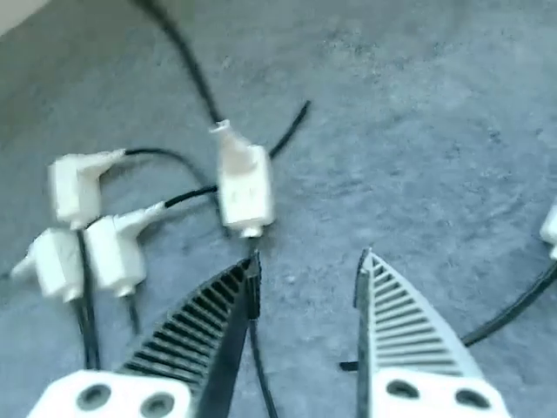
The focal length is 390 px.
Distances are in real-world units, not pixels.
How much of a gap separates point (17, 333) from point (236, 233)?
0.22m

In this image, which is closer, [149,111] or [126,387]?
[126,387]

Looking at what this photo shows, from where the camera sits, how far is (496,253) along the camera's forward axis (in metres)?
0.21

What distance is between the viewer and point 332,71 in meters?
0.27

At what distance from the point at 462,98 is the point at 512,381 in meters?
0.15

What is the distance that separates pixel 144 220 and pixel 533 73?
0.26 meters

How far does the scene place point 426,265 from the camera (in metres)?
0.22

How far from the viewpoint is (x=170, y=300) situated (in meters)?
0.28

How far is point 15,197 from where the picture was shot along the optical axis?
36.7cm

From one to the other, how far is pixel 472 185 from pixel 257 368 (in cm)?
16.8

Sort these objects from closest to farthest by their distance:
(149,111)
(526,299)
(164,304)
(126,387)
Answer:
(126,387) → (526,299) → (164,304) → (149,111)

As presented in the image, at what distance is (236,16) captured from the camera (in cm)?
30.4

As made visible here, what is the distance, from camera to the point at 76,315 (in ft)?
1.02

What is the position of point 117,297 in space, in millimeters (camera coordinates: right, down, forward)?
(-123, 67, 301)

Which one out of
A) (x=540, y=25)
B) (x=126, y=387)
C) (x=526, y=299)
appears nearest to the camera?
(x=126, y=387)

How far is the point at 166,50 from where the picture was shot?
326 millimetres

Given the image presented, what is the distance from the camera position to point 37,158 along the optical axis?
364 millimetres

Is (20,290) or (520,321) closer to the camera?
(520,321)

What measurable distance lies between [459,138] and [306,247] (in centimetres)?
11.0

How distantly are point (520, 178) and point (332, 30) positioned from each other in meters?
0.15

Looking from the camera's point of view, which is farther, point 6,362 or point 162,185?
point 6,362

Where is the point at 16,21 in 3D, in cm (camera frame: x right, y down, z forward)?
(-27.6, -19.8, 41.2)

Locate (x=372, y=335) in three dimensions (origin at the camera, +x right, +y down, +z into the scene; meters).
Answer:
(0.021, 0.028, 0.088)
